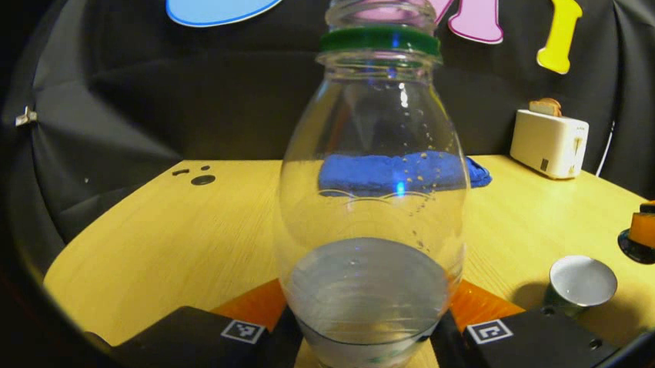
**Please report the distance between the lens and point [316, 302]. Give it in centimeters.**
approx. 7.9 centimeters

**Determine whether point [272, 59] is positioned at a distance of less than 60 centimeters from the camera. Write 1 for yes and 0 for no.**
1

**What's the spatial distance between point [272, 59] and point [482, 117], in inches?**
approx. 20.6 inches

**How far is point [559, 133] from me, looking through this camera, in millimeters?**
approx. 370 millimeters

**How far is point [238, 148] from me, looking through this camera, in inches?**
approx. 21.4 inches

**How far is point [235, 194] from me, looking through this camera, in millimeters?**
approx. 416 millimeters

